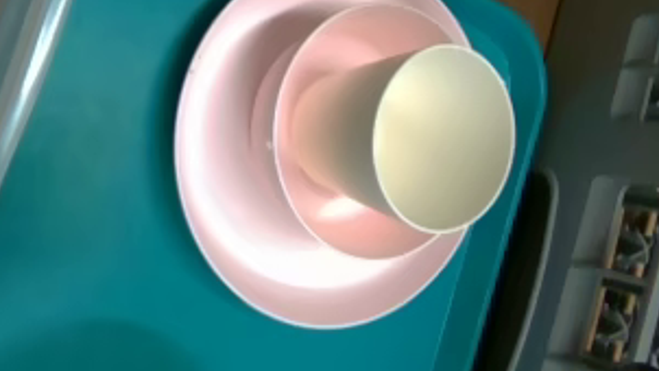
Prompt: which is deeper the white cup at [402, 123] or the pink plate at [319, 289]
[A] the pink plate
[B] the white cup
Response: [A]

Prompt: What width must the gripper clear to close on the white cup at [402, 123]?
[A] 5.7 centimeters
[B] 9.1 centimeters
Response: [B]

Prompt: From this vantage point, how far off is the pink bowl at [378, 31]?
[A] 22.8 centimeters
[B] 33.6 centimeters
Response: [B]

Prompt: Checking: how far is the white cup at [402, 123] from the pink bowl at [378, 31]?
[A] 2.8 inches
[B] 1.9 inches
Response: [A]

